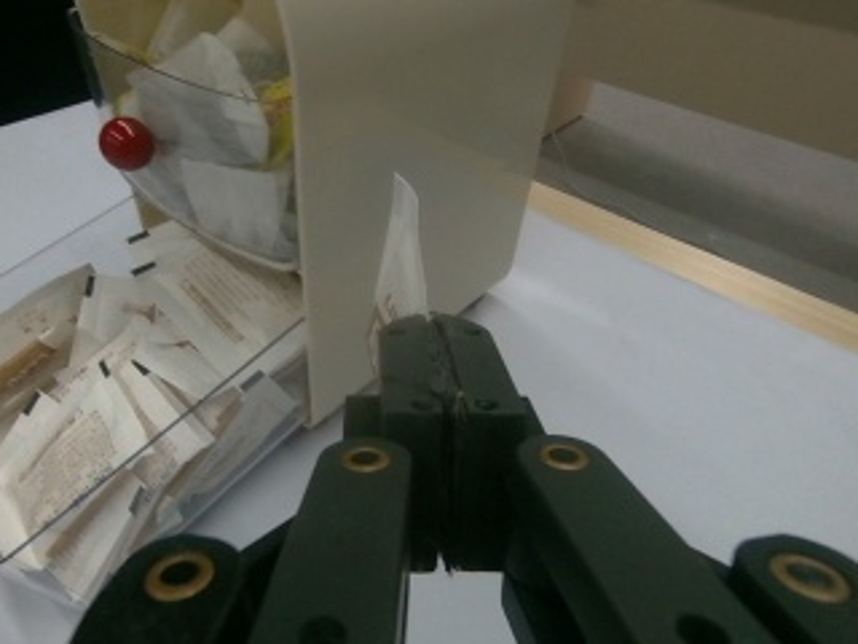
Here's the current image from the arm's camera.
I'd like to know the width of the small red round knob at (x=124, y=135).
17 mm

